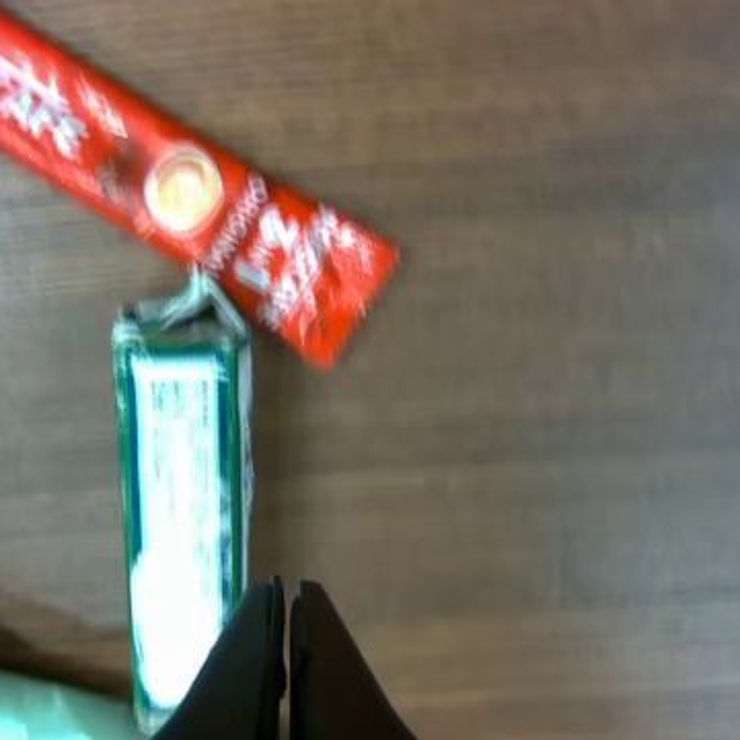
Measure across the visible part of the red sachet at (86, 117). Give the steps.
Real size ~ 2.7 cm
Endpoints: (49, 178), (110, 80)
Apparent size = sqrt((110 - 49)**2 + (178 - 80)**2) = 115 px
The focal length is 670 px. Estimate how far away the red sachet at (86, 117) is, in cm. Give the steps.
Depth = focal length * real size / apparent size = 670 * 2.7 / 115 = 15.7 cm
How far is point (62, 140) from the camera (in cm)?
15.3
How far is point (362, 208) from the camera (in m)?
0.166
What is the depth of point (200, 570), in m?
0.151
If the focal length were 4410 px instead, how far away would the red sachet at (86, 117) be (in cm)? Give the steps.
Depth = focal length * real size / apparent size = 4410 * 2.7 / 115 = 103.5 cm
